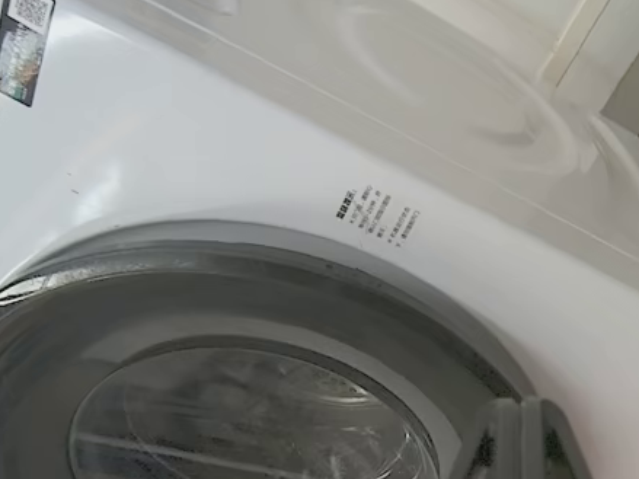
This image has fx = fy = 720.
[request] How far off is the point at x=328, y=310 from whoever took this picture? No need to be exact. Write numbers in words.
[reply] Forty-six centimetres.
[request] If I'm looking through this camera, how far away is the point at x=417, y=194? No need to be exact. Write numbers in words.
[reply] Forty-six centimetres.
[request] what is distance of the point at x=15, y=92 to the camera
No need to be exact. Write numbers in words.
[reply] Forty-eight centimetres.
[request] I'd like the distance from the camera to the point at x=124, y=312. No need to be exact. Write numbers in words.
[reply] Fifty centimetres.
[request] what is distance between the point at x=385, y=45 and the point at x=552, y=175
No need to be exact. Write numbers in words.
[reply] Nineteen centimetres.
[request] How far into the scene is the point at x=552, y=175, counting from the camera? No need to be exact. Write numbers in words.
[reply] Fifty-eight centimetres.
